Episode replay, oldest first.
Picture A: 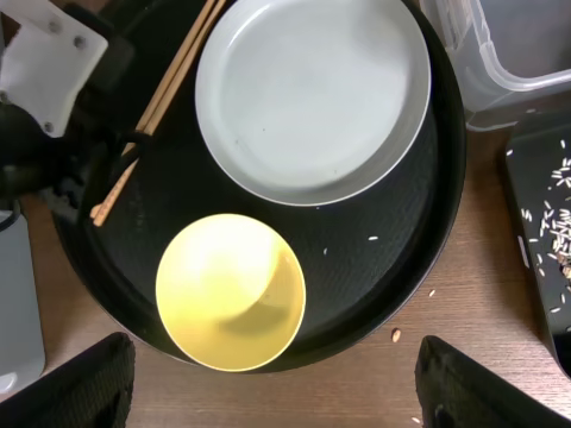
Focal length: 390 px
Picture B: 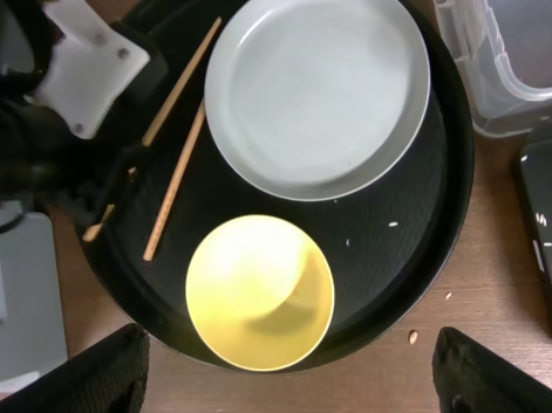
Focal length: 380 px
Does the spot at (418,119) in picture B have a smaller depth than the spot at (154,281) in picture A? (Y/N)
Y.

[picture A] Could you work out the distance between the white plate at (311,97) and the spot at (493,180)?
15.6 cm.

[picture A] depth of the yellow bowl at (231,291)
32.7 cm.

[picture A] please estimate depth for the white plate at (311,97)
32.0 cm.

